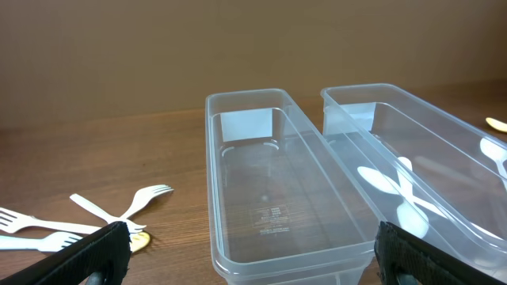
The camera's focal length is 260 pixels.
Suppose the robot spins its wrist half a turn around the camera's viewing axis. Would the yellow spoon at x=139, y=238 then appear left or right of the white fork at x=59, y=240?

left

Assuming grippers parked at each side edge of the image and the closer one picks things up, will the right gripper pick up the white fork at x=59, y=240?

no

For someone facing the lens head-on, which arm, left or right, could reach the yellow spoon at x=139, y=238 without crossing their body?

right

